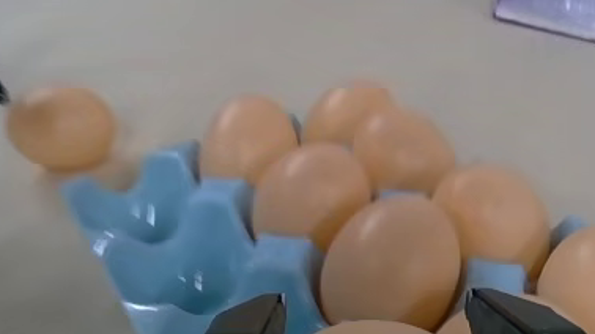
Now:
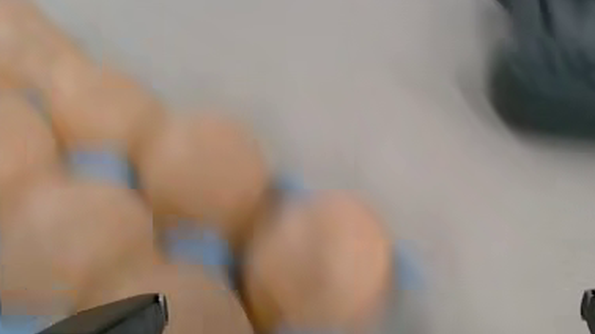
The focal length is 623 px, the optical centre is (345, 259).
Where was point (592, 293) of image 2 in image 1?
on the gripper
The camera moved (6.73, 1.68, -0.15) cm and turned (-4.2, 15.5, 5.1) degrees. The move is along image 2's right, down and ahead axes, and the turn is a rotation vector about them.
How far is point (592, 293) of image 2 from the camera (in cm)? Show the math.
Same point in image 1: it moves with the camera, so can't triangulate
Depth ≈ 10.4 cm
